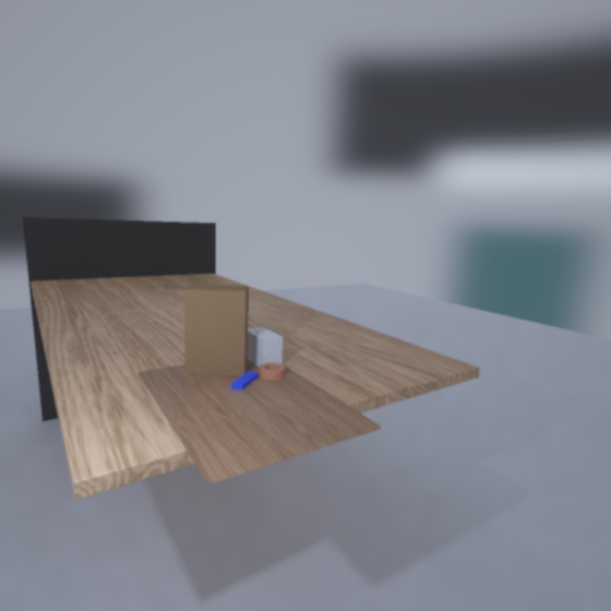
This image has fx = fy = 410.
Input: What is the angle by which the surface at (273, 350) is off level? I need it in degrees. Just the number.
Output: 90
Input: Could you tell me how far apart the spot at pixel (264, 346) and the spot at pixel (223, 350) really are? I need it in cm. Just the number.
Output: 10.1
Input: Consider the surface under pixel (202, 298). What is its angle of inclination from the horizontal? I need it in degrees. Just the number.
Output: 90
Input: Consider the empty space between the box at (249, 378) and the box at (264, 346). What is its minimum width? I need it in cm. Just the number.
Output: 5.4
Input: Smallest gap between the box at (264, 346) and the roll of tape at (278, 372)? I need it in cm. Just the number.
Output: 1.1
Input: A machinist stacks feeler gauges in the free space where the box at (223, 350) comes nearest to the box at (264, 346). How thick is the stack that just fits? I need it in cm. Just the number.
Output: 1.7
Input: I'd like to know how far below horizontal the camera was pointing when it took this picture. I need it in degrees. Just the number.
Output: 12
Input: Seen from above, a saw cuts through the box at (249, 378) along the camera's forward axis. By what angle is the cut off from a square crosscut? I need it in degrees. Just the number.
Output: 71
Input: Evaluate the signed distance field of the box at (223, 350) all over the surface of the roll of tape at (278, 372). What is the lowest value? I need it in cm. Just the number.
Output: 3.3
